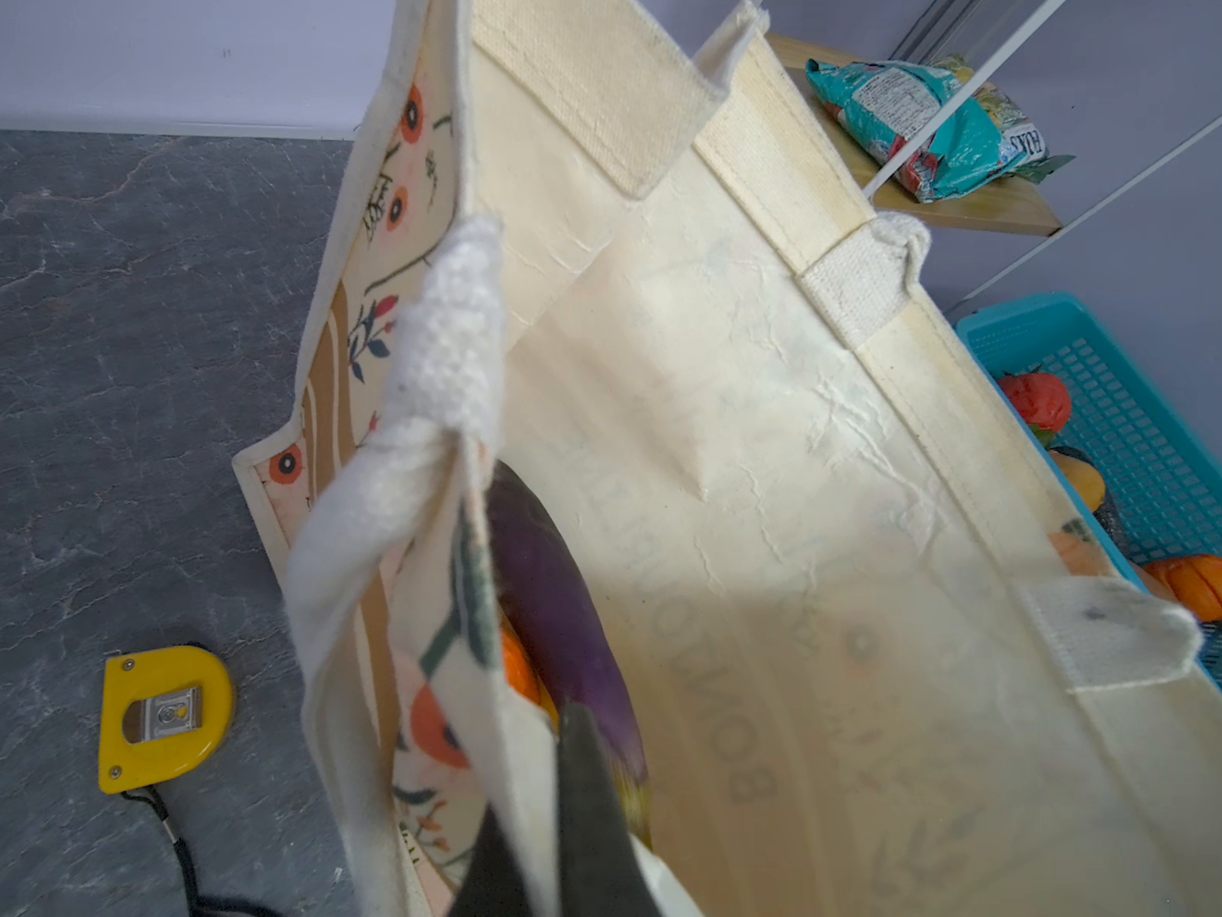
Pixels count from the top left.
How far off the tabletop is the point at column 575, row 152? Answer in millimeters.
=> Its height is 264 mm.
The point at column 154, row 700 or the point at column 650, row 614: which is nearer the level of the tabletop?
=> The point at column 154, row 700 is lower.
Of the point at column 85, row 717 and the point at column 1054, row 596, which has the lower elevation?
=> It's the point at column 85, row 717.
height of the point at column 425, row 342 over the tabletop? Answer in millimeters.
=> Its height is 290 mm.
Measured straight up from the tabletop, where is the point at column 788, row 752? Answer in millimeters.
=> It's 110 mm up.
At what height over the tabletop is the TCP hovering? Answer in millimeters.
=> The drop is 244 mm.
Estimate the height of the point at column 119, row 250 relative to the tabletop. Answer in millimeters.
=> It's 0 mm up.
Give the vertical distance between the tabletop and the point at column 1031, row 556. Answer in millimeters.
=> Its height is 215 mm.
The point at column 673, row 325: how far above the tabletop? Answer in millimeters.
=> It's 196 mm up.
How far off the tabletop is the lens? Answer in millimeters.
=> It's 346 mm up.
